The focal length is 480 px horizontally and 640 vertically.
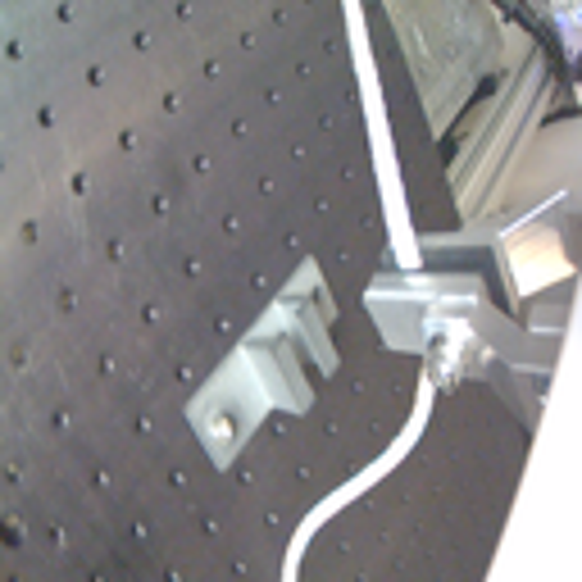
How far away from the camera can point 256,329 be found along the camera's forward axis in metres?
0.220

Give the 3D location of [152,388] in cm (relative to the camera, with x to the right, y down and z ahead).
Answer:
(-5.6, 3.1, 19.2)

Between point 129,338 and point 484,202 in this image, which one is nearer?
point 129,338

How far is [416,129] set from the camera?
0.978 feet

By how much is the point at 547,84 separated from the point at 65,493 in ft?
1.806

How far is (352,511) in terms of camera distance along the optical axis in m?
0.260

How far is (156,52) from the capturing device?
0.194 metres

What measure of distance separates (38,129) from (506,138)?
391mm

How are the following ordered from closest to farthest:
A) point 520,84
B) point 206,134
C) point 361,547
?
point 206,134 → point 361,547 → point 520,84

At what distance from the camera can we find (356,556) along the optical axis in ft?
0.861

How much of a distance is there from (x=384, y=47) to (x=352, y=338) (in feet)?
0.455

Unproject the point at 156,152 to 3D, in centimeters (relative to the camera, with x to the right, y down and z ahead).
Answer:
(-5.5, -4.4, 19.5)

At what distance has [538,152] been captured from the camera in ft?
3.125

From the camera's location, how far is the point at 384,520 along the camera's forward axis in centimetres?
27.7

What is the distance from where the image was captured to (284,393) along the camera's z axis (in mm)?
207

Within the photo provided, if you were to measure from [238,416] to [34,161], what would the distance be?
0.120 metres

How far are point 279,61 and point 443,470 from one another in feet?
0.753

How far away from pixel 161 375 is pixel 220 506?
5.5cm

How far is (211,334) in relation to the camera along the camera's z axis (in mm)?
209

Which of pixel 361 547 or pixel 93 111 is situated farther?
pixel 361 547

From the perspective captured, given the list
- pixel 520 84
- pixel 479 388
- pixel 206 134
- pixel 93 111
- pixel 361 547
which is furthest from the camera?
pixel 520 84

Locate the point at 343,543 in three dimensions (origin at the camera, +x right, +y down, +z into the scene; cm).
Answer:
(3.2, 10.9, 25.8)
